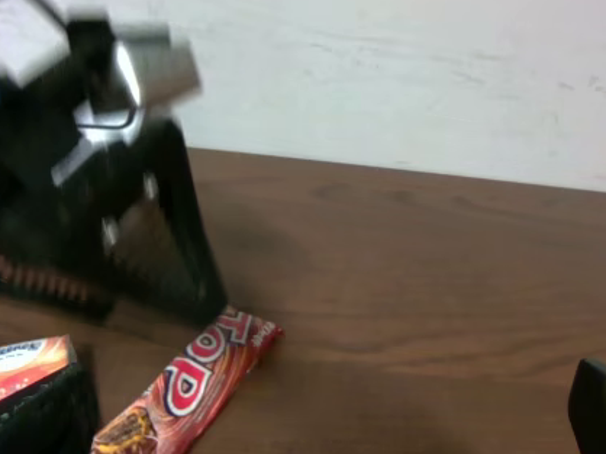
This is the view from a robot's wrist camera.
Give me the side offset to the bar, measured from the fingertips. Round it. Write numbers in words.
Eight centimetres left.
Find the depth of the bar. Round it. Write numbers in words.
Twenty-six centimetres.
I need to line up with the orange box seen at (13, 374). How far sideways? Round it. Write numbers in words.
Seventeen centimetres left.
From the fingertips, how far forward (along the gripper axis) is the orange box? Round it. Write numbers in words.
Twelve centimetres.
